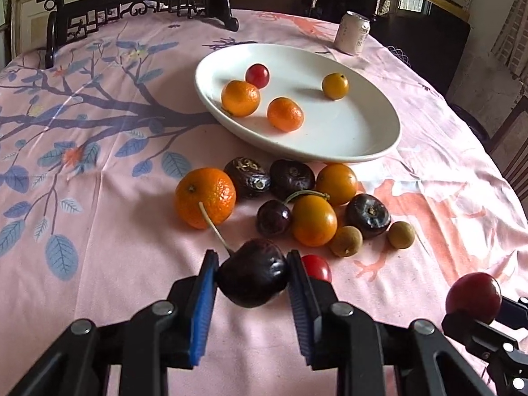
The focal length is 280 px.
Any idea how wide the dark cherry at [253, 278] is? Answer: about 0.030 m
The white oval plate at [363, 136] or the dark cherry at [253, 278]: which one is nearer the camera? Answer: the dark cherry
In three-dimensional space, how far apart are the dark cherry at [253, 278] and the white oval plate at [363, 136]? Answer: about 0.258 m
